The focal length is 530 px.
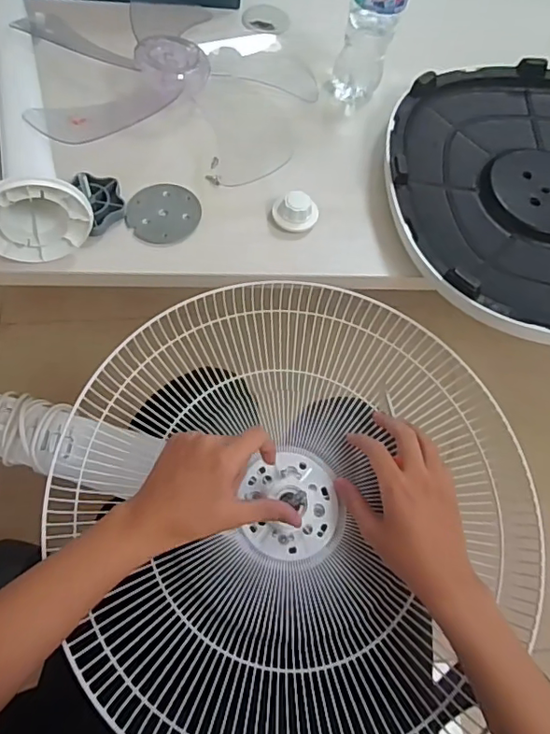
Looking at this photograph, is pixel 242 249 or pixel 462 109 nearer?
pixel 242 249

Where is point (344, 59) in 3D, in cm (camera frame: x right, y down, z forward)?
(8.7, -39.1, 64.8)

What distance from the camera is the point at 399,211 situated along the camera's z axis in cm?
57.0

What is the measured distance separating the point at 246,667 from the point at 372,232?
0.451 meters

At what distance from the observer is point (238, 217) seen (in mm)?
579

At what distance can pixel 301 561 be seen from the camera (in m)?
0.526

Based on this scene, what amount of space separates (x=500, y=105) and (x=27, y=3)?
644 mm

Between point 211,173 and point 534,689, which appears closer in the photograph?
point 534,689

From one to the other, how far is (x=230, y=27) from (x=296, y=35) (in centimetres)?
9.6

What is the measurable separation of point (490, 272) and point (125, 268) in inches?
15.32

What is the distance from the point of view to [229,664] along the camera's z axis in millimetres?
489

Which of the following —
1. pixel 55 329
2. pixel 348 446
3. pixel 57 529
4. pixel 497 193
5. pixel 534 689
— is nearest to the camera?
pixel 534 689

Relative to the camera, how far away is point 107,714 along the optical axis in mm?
422

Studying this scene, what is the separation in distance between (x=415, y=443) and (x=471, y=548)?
0.124m

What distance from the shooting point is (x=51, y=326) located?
4.286 ft

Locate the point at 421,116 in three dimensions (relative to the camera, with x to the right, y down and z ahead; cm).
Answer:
(18.0, -31.3, 64.9)

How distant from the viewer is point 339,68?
664 mm

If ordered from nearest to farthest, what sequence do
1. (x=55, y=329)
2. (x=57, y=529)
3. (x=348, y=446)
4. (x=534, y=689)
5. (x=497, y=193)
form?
(x=534, y=689)
(x=57, y=529)
(x=348, y=446)
(x=497, y=193)
(x=55, y=329)

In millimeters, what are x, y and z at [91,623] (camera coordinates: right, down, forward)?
(-160, 220, 468)

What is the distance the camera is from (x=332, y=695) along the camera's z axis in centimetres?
48.8

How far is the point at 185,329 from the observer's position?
566 millimetres

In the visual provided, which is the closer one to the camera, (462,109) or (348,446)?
(348,446)

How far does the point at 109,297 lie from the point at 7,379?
32.9cm
